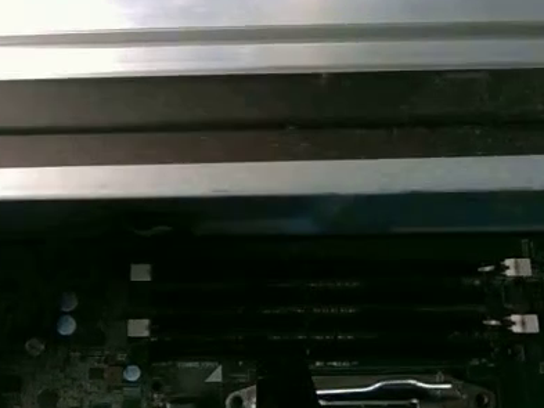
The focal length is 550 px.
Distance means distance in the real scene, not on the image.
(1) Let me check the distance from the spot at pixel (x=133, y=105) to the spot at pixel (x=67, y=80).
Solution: 1.1 centimetres
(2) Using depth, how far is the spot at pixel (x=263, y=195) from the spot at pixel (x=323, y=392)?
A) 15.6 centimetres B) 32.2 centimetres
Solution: A
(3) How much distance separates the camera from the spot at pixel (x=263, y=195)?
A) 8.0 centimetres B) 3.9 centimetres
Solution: A
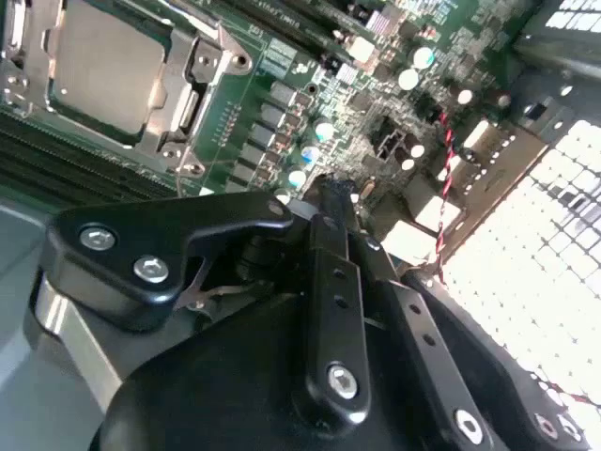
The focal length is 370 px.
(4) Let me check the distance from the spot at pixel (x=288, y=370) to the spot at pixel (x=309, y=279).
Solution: 2.5 centimetres
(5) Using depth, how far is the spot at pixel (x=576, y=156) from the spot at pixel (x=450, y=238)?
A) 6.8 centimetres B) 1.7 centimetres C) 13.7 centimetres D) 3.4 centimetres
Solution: A
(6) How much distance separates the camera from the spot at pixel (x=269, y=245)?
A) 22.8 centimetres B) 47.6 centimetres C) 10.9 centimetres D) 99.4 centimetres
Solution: C
